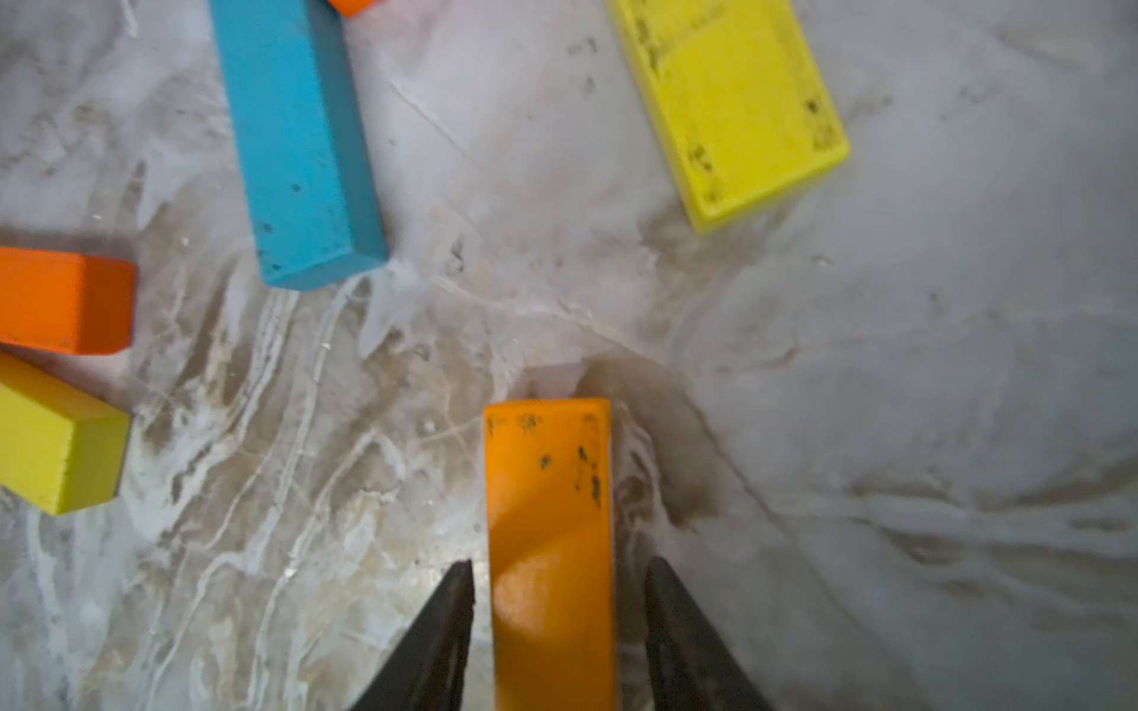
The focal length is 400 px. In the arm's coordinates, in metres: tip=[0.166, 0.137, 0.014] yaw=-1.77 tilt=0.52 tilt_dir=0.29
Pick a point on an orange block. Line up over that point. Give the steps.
Orange block: pixel (549, 492)
Spot straight below the gripper: (563, 580)
Gap right in the picture ≈ -0.001 m
Gap up in the picture ≈ 0.023 m
Picture right, in the arm's axes = (cos(yaw), sin(yaw)) = (cos(-1.77), sin(-1.77)) = (-0.198, -0.980)
Picture up, in the arm's axes = (-sin(yaw), cos(yaw)) = (0.980, -0.198)
Move = gap right × picture right + gap up × picture up = -0.001 × (-0.198, -0.980) + 0.023 × (0.980, -0.198) = (0.023, -0.004) m
Goal = tip + move = (0.166, 0.137) + (0.023, -0.004) = (0.189, 0.133) m
Distance to move = √(0.023² + (-0.004)²) = 0.023 m
Lined up before moving (within 0.02 m)? 0.023 ≥ 0.02, so no
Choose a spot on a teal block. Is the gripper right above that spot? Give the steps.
Teal block: pixel (295, 141)
Spot straight below the gripper: (563, 580)
Gap right in the picture ≈ -0.068 m
Gap up in the picture ≈ 0.100 m
Picture right, in the arm's axes = (cos(yaw), sin(yaw)) = (cos(-1.77), sin(-1.77)) = (-0.198, -0.980)
Picture up, in the arm's axes = (-sin(yaw), cos(yaw)) = (0.980, -0.198)
Move = gap right × picture right + gap up × picture up = -0.068 × (-0.198, -0.980) + 0.100 × (0.980, -0.198) = (0.111, 0.047) m
Goal = tip + move = (0.166, 0.137) + (0.111, 0.047) = (0.277, 0.184) m
Distance to move = √(0.111² + 0.047²) = 0.121 m
Lined up (within 0.02 m)? 0.121 ≥ 0.02, so no
